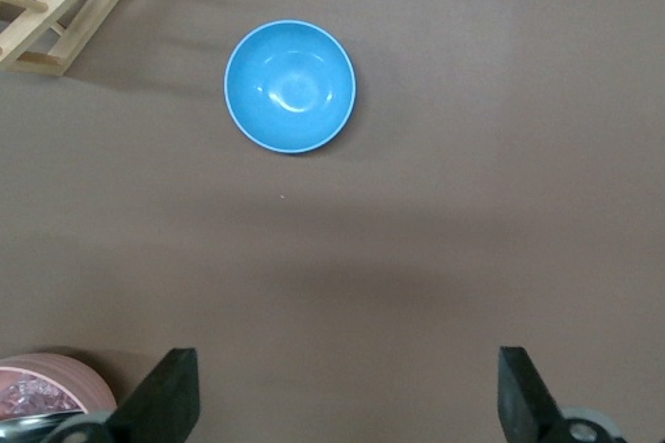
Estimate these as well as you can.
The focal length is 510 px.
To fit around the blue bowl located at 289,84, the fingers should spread one hundred thirty-four millimetres.
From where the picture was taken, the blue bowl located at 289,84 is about five hundred fifty-five millimetres away.
